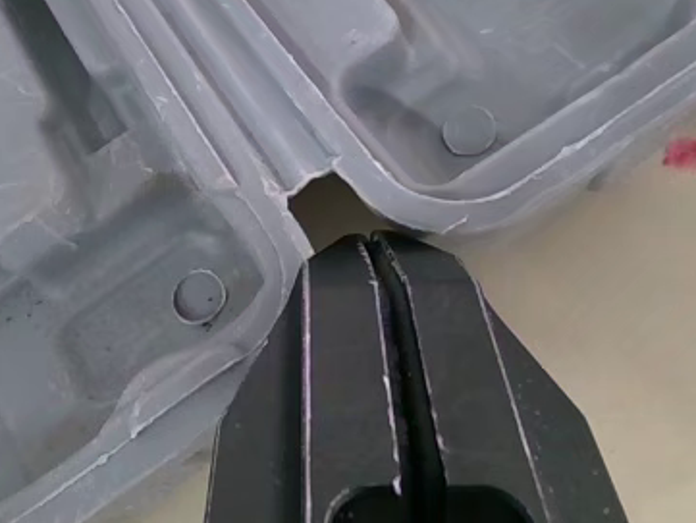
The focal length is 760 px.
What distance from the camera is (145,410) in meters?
0.092

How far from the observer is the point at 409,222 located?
0.091 m

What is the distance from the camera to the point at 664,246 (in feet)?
0.358

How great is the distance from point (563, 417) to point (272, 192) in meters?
0.046

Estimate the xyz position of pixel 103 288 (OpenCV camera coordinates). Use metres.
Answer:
(-0.038, 0.004, 0.115)

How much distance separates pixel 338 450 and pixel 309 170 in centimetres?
4.3

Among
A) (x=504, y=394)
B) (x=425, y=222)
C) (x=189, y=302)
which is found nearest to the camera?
(x=504, y=394)

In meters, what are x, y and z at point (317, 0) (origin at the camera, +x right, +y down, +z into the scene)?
(-0.004, -0.037, 0.105)

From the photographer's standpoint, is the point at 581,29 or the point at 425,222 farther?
the point at 581,29

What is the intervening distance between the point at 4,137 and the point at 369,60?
0.055 metres

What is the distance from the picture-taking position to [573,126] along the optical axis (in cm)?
9.5

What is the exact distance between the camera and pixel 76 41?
113 mm

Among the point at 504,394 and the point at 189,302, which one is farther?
the point at 189,302

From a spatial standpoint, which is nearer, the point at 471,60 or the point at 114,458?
the point at 114,458

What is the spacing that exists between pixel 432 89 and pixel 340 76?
1.8 centimetres

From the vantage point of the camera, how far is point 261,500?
2.29 inches

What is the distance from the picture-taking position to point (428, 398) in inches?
2.55

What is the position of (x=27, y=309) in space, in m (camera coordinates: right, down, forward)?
(-0.050, 0.007, 0.116)

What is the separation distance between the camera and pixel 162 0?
0.359ft

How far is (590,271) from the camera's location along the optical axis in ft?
0.360

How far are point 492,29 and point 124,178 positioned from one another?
2.38 inches

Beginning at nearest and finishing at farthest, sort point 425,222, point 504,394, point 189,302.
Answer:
point 504,394, point 425,222, point 189,302

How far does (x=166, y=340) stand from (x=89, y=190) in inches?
0.99
